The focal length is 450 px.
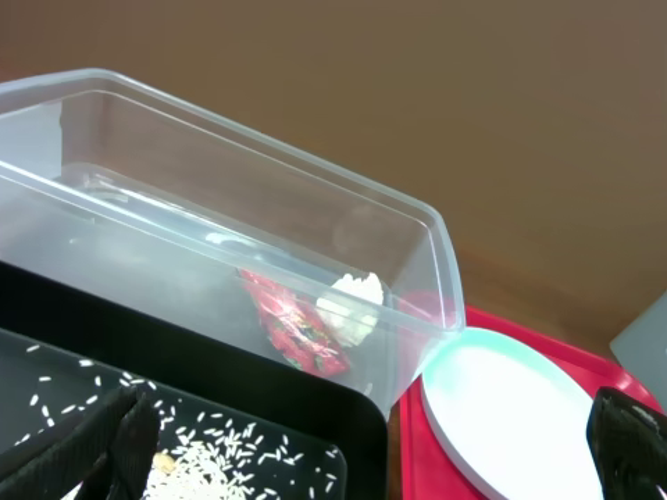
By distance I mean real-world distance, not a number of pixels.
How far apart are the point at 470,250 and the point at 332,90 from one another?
28.8cm

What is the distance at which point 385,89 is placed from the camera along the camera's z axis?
550 mm

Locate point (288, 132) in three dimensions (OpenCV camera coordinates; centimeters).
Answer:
(-5.7, -15.1, 58.8)

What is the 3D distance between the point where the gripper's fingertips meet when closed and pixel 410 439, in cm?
24.3

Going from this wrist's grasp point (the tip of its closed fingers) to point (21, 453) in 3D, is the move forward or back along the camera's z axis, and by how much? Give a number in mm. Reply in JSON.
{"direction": "back", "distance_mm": 26}

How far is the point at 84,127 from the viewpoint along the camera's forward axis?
0.385 m

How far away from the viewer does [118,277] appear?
0.268 meters

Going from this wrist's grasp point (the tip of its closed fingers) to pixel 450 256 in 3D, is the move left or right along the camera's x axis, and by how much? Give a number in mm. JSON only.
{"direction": "right", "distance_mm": 78}

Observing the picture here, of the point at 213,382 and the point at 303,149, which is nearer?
the point at 213,382

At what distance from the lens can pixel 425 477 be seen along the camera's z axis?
0.290 metres

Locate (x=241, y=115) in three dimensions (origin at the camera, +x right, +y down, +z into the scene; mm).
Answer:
(-115, -170, 582)

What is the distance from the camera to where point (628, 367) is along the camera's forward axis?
1.644 feet

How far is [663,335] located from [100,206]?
1.829 feet

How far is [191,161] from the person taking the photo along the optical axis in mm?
411

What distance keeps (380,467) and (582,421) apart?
23.1 centimetres

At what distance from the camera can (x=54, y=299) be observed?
10.50 inches

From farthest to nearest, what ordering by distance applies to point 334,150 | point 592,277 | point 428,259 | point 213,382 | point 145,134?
point 592,277, point 334,150, point 145,134, point 428,259, point 213,382

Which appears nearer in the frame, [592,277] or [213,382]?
[213,382]

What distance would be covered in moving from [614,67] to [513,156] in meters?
0.154

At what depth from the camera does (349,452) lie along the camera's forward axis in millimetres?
278

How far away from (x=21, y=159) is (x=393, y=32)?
1.284ft

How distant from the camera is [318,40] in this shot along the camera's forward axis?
0.530 metres

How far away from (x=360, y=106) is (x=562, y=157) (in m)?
0.274

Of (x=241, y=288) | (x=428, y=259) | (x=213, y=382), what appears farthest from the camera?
(x=428, y=259)

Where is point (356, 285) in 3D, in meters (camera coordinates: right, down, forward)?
(0.019, 0.028, 0.362)

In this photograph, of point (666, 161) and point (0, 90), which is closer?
point (0, 90)

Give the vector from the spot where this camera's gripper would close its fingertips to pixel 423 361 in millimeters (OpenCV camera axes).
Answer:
(46, 33, 170)
